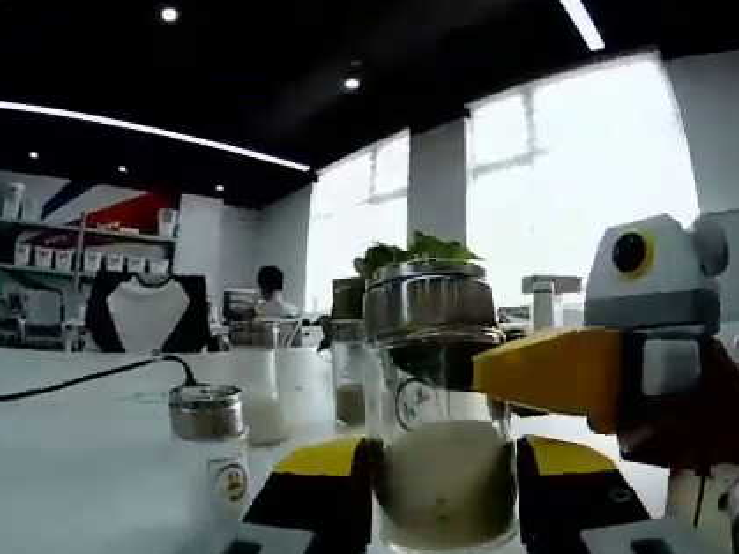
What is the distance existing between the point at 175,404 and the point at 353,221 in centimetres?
383.8

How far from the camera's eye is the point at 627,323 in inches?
6.07

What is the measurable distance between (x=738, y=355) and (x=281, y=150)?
483.7 centimetres

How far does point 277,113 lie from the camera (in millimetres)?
3590

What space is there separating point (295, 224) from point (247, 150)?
133.3cm

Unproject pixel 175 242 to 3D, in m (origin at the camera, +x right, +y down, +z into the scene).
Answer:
(-2.691, -0.454, 4.580)

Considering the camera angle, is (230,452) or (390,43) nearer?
(230,452)

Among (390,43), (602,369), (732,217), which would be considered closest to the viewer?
(602,369)

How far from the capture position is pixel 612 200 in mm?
1971

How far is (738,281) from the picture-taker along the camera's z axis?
1234 mm

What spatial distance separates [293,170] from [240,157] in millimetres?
789

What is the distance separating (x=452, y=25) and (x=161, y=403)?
2815 millimetres

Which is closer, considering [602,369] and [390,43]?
[602,369]

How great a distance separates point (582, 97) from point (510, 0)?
894 mm

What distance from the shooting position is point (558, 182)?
2.276 m

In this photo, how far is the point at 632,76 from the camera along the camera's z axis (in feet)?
6.026

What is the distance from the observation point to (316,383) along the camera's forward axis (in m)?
0.672

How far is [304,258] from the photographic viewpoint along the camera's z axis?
4.554m

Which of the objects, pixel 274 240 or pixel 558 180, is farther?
pixel 274 240

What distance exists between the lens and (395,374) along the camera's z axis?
0.326ft

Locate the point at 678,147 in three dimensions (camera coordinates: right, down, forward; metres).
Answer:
(1.878, -0.844, 1.615)

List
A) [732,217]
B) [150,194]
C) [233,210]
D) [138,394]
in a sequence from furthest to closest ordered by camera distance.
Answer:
1. [233,210]
2. [150,194]
3. [732,217]
4. [138,394]

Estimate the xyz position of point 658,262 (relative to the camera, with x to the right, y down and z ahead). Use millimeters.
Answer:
(139, -8, 140)
